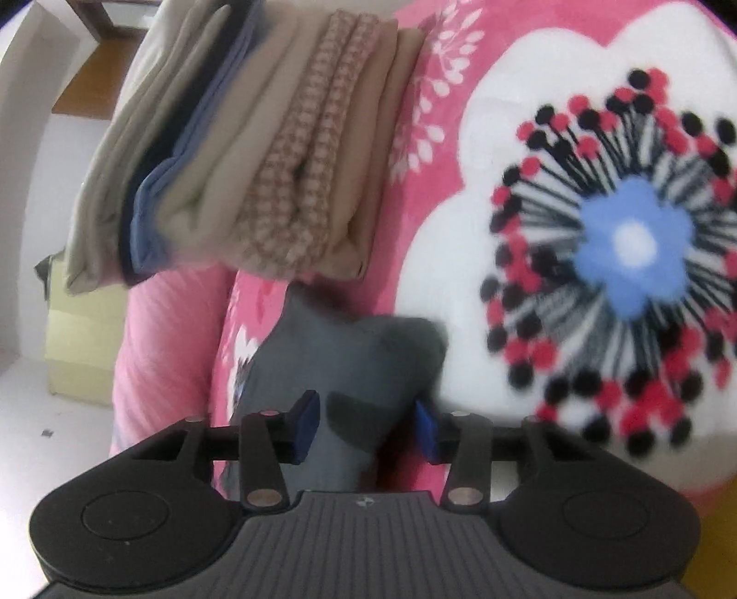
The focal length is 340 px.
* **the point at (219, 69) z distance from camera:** 15.8 centimetres
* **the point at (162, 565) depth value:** 3.3 centimetres
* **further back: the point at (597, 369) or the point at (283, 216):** The point at (283, 216)
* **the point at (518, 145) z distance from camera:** 12.1 centimetres
